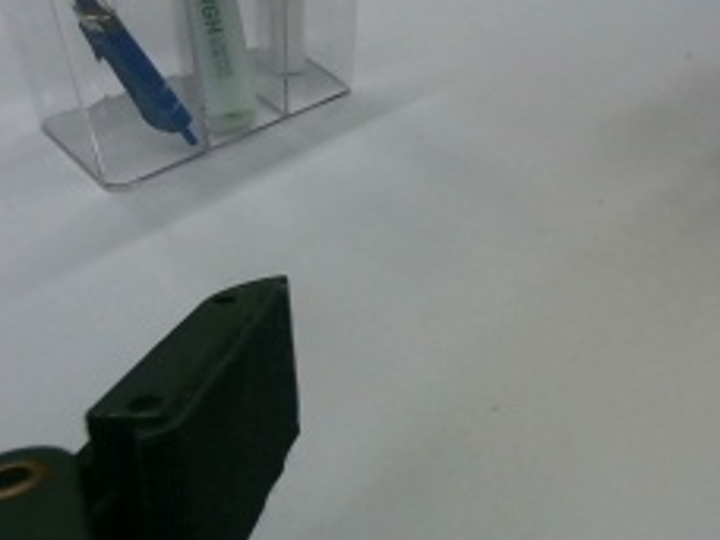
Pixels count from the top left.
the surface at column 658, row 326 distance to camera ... 25.0 cm
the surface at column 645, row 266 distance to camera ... 27.2 cm
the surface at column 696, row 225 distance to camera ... 29.3 cm
